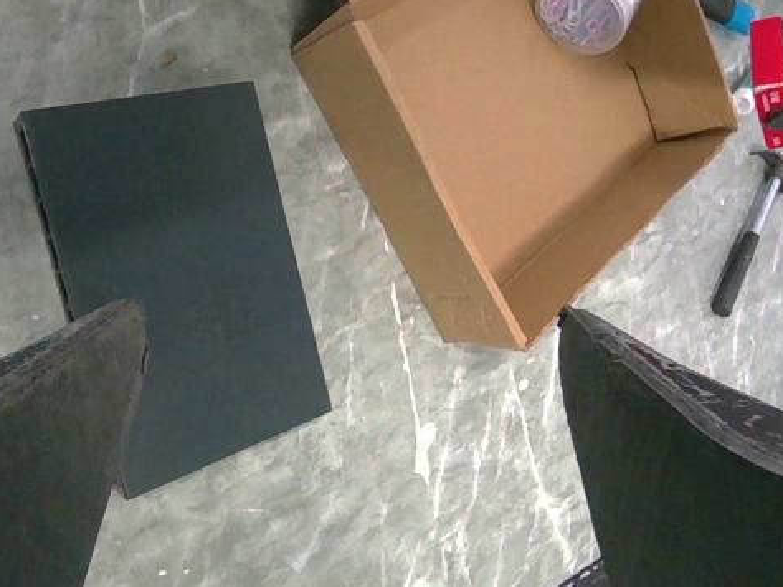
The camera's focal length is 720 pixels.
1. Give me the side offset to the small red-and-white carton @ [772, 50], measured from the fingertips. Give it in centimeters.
18.8 centimeters to the right
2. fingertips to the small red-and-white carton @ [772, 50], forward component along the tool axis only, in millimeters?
approx. 197 millimeters
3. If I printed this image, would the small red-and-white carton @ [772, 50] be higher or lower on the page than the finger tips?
higher
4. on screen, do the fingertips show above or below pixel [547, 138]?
below
